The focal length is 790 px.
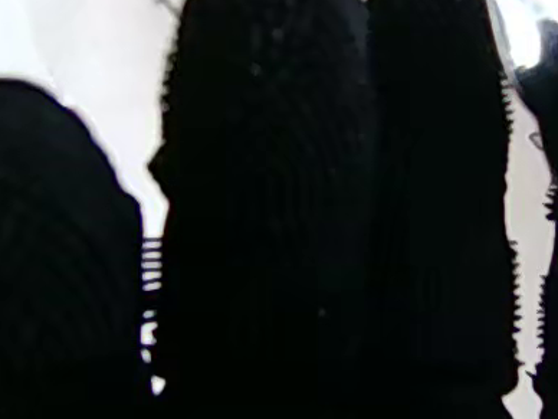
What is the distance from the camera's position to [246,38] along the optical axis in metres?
0.076

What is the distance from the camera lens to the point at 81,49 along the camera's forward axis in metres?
0.641

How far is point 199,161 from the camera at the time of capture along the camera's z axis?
78 millimetres

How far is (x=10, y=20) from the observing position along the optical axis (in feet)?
2.103

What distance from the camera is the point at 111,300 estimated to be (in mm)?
79

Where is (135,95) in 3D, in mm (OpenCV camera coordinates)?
(-106, -89, 639)

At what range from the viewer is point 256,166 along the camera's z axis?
7.6 centimetres

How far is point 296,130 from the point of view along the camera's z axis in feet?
0.247

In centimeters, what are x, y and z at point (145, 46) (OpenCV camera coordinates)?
(-10.0, -12.8, 64.6)

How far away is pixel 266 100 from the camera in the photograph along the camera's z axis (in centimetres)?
7.5

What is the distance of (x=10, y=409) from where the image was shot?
7.7cm

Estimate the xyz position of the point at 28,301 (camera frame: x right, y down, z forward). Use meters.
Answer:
(-0.021, 0.008, 0.075)
